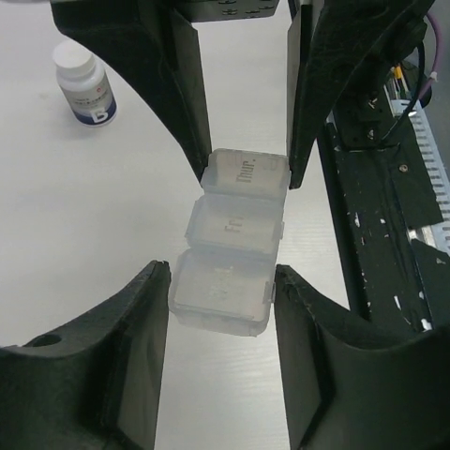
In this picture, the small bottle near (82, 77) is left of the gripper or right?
left
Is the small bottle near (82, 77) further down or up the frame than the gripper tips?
up
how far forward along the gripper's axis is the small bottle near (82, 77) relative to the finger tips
27.2cm
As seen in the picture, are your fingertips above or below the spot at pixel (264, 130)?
below
